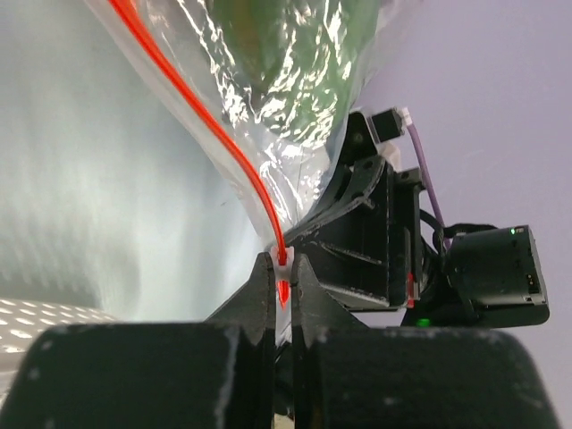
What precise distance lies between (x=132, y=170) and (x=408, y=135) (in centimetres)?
45.5

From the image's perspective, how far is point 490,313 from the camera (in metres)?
0.243

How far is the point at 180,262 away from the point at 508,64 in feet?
1.538

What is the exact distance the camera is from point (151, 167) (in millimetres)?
217

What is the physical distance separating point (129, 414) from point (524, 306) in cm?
27.1

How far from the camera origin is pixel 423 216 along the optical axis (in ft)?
0.772

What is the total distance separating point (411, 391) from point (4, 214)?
181mm

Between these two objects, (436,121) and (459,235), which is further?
(436,121)

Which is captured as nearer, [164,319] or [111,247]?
[111,247]

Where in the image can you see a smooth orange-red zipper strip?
[194,102]

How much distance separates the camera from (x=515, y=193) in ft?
1.668

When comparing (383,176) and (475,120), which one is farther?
(475,120)

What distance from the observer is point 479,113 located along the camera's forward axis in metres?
0.487

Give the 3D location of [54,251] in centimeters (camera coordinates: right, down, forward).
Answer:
(-12.3, 2.0, 18.1)

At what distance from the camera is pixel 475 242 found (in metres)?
0.241

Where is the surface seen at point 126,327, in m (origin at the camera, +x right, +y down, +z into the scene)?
(-0.016, 0.011, 0.034)

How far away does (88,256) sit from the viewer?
0.204m

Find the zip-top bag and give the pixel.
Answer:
[304,98]

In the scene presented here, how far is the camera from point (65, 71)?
0.480 feet
